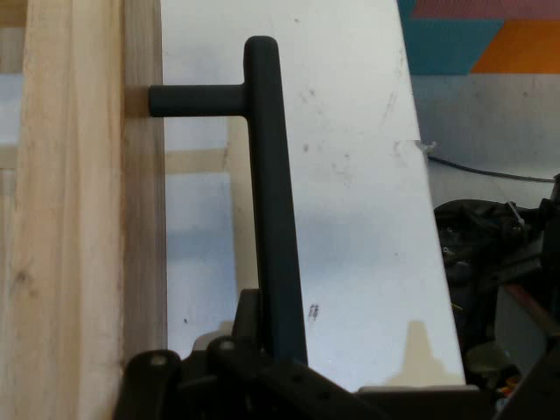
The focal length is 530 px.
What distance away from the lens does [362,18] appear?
0.324m

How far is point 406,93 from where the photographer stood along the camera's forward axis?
0.309 m

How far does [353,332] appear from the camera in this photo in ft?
0.860

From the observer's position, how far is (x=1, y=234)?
258 mm

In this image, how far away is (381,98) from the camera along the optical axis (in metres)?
0.307

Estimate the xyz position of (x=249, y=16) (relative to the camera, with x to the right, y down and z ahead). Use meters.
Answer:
(-0.018, -0.116, 0.320)

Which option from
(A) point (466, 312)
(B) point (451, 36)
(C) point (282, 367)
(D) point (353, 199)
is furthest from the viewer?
(B) point (451, 36)

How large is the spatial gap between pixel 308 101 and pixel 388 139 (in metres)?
0.050

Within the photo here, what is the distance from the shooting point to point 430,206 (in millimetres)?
287

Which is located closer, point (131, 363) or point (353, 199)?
point (131, 363)

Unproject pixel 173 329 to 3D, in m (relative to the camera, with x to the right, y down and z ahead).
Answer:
(-0.051, 0.058, 0.256)

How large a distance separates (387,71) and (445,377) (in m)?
0.173

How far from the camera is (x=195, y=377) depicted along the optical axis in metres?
0.126

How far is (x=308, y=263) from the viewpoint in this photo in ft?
0.892

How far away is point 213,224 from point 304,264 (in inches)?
2.03

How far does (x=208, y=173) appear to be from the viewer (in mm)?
284

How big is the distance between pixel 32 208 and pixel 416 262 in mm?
204

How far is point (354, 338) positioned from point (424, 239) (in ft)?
0.214

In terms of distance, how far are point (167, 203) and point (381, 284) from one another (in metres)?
0.118

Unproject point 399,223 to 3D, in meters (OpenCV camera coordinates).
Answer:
(0.064, 0.007, 0.282)

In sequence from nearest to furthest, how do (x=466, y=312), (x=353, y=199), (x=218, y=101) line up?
(x=218, y=101) → (x=353, y=199) → (x=466, y=312)

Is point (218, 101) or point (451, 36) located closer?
point (218, 101)

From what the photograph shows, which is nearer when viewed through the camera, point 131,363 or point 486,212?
point 131,363
